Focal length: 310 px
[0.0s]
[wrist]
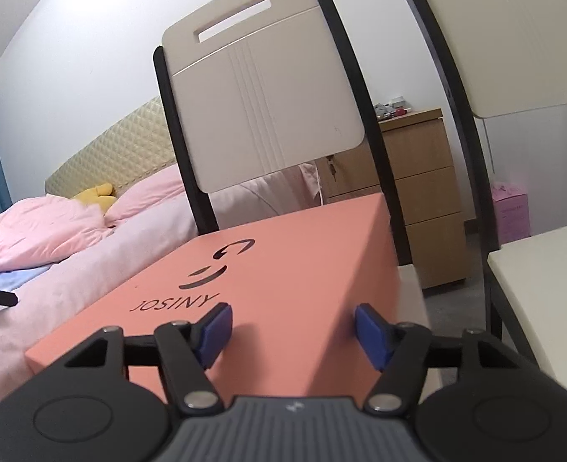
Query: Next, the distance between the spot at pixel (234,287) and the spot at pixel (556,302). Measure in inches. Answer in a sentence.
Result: The straight-line distance between the spot at pixel (234,287) and the spot at pixel (556,302) is 12.0in.
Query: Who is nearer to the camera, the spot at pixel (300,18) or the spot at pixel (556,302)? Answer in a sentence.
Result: Of the spot at pixel (300,18) and the spot at pixel (556,302), the lower depth value goes to the spot at pixel (556,302).
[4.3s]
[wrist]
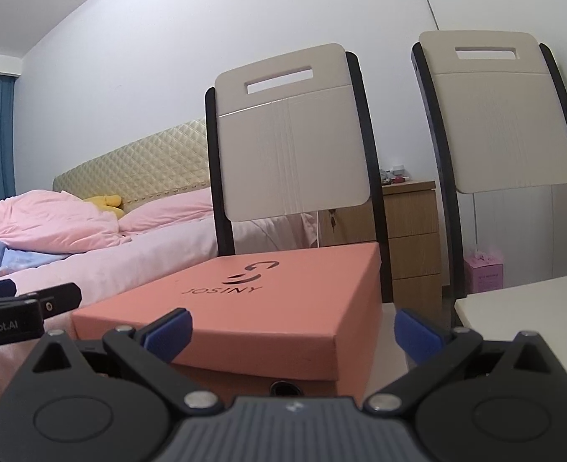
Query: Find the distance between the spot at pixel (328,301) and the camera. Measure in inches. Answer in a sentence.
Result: As far as I can tell, the spot at pixel (328,301) is 9.8in from the camera.
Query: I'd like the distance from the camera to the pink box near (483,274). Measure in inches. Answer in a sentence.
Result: The camera's distance to the pink box near (483,274) comes out to 39.7in.
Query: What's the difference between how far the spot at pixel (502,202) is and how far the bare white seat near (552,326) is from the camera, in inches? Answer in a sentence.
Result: The additional distance from the camera to the spot at pixel (502,202), beyond the bare white seat near (552,326), is 26.4in.
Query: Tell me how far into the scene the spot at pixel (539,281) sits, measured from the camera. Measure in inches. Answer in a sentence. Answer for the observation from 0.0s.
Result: The spot at pixel (539,281) has a depth from the camera of 10.2in.
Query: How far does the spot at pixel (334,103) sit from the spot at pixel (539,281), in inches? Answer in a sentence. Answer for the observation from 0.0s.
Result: The distance separating the spot at pixel (539,281) and the spot at pixel (334,103) is roughly 14.0in.
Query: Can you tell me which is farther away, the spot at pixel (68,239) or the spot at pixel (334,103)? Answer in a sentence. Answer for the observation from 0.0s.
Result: Out of the spot at pixel (68,239) and the spot at pixel (334,103), the one further from the camera is the spot at pixel (68,239).
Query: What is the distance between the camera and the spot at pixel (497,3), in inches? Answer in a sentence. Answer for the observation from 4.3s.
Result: The estimated depth of the spot at pixel (497,3) from the camera is 39.6in.
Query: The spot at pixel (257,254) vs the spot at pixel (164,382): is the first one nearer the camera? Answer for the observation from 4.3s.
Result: no
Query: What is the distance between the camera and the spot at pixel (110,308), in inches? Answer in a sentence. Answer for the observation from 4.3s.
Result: The distance between the lens and the spot at pixel (110,308) is 11.3in.
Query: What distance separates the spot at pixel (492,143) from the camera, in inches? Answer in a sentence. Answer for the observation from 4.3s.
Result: The spot at pixel (492,143) has a depth from the camera of 18.2in.
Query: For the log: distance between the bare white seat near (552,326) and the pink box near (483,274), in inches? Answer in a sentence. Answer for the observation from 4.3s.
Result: Going straight from the bare white seat near (552,326) to the pink box near (483,274) covers 32.7in.
